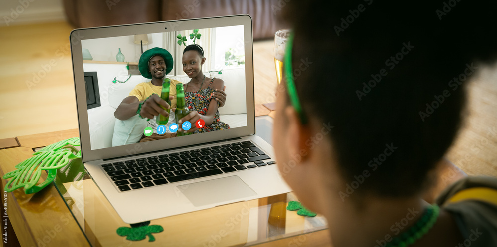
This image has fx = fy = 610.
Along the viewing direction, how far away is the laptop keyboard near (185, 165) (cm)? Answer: about 102.6 cm
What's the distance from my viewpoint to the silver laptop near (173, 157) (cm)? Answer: about 105.2 cm
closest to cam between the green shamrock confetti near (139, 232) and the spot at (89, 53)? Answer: the green shamrock confetti near (139, 232)
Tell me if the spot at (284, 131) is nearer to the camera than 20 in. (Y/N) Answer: N
